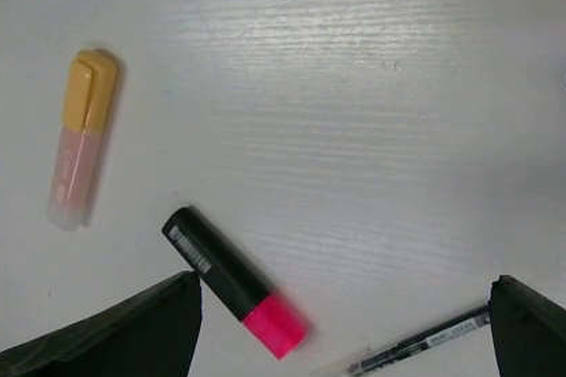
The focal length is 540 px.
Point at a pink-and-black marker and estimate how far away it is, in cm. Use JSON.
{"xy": [265, 315], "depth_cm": 30.7}
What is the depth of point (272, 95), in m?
0.275
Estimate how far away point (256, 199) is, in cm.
30.0
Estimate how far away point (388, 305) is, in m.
0.294
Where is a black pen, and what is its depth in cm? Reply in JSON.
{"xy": [357, 366], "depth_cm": 31.3}
